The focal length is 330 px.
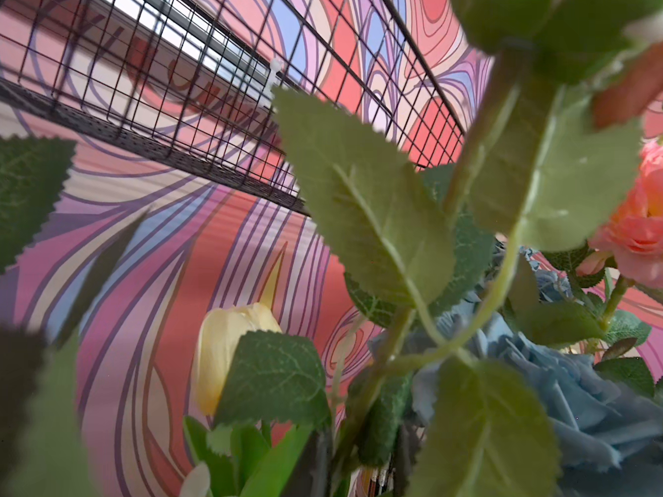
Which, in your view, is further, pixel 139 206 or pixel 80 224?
pixel 139 206

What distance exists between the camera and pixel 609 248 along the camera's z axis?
0.517 ft

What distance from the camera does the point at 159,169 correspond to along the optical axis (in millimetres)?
286

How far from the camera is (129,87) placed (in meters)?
0.250

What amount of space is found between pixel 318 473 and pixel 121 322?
0.934ft

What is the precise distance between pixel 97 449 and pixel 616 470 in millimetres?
382

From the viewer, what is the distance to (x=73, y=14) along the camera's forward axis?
0.204 meters

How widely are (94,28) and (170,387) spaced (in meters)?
0.293

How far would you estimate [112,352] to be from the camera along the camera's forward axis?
0.988 feet

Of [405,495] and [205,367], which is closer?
[405,495]

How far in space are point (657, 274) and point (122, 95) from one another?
33.5 cm

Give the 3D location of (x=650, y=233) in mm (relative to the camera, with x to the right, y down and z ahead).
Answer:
(144, -7, 138)

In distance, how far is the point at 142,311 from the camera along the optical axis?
1.015 feet

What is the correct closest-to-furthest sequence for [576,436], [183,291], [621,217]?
1. [576,436]
2. [621,217]
3. [183,291]

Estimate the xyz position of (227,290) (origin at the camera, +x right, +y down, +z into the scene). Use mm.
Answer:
(-109, 42, 368)

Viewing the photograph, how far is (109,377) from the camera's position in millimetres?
305

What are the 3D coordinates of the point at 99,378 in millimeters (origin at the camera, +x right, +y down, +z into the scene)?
(-194, 103, 300)

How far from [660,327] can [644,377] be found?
18.83 inches

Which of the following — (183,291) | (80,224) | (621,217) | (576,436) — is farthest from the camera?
(183,291)

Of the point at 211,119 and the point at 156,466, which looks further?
the point at 156,466

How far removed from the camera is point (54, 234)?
25.0cm

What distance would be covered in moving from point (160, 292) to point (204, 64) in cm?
18.7

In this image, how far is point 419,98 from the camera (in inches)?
20.15
